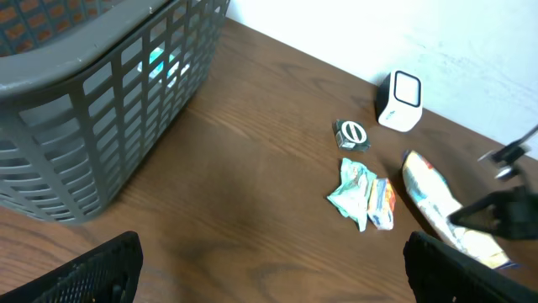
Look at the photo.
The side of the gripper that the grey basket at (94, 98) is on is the left.
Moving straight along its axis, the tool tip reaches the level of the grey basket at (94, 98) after 106 mm.
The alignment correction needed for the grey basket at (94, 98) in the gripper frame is 116 mm left and 25 mm up.
